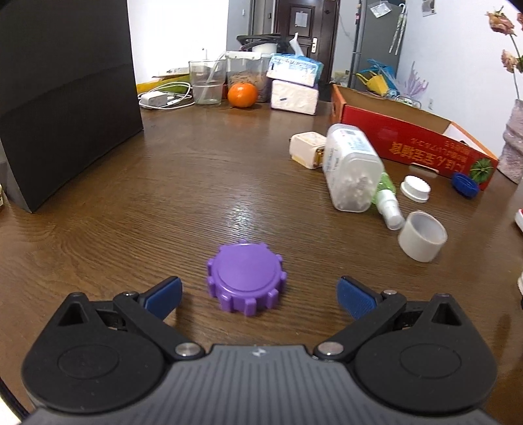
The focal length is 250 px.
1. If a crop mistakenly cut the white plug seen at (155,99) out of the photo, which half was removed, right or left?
Left.
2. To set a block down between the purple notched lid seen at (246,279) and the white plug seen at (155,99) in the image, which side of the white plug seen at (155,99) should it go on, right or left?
Right.
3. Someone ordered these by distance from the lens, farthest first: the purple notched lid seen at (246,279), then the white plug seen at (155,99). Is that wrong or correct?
Wrong.
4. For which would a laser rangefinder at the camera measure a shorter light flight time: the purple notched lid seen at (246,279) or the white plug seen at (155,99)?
The purple notched lid.
